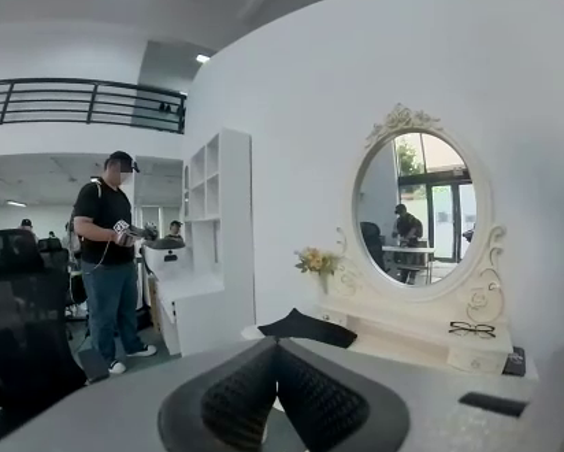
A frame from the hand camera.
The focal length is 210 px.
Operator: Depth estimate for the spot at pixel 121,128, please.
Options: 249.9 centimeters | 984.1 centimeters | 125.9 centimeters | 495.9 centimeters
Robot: 249.9 centimeters
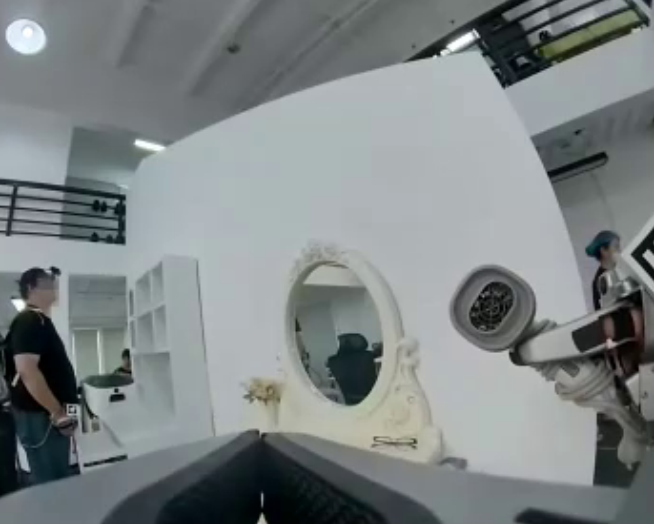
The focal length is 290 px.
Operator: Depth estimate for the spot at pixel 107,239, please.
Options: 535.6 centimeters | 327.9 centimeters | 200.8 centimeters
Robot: 327.9 centimeters
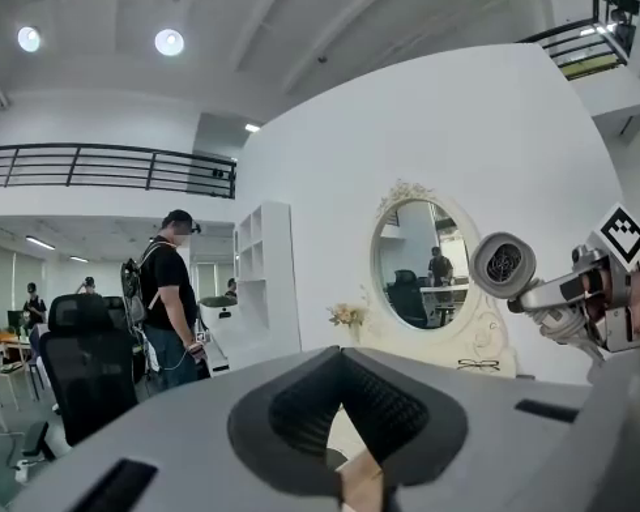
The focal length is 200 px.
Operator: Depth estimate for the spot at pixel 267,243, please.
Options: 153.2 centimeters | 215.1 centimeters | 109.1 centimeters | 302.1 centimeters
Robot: 153.2 centimeters
